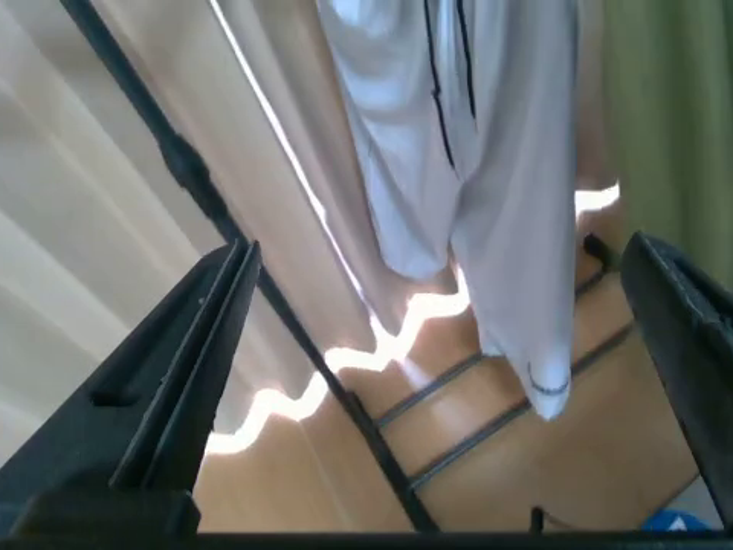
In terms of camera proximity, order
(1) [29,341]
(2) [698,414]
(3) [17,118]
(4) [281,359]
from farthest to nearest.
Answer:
1. (4) [281,359]
2. (1) [29,341]
3. (3) [17,118]
4. (2) [698,414]

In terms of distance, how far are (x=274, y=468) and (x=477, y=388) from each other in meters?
0.470

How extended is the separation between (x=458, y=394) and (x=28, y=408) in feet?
2.573

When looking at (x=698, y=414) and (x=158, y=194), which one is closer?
(x=698, y=414)

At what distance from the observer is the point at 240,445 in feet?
3.675

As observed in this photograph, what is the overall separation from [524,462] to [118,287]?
2.663 feet

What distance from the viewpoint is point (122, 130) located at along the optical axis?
2.107 ft

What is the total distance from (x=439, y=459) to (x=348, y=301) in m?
0.371

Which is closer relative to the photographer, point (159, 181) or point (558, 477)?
point (159, 181)

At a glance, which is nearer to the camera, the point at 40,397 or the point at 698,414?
the point at 698,414

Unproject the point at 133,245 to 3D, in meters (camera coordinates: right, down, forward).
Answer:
(-0.334, -0.043, 0.734)

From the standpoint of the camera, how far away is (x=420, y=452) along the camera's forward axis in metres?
1.012

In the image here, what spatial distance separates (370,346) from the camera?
3.701 feet

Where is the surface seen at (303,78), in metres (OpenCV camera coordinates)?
(-0.087, -0.274, 0.693)

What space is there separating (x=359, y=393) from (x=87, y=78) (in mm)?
796

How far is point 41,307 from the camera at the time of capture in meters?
0.731

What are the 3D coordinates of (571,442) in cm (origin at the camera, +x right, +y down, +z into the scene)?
(42.1, 34.2, 98.1)

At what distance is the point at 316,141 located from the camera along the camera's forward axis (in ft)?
2.481

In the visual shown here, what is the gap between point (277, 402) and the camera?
1094mm

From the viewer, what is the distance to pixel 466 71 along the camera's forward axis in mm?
441

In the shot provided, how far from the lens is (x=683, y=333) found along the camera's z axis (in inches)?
4.58

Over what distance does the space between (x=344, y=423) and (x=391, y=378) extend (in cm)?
14.6

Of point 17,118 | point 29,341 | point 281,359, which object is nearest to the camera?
point 17,118
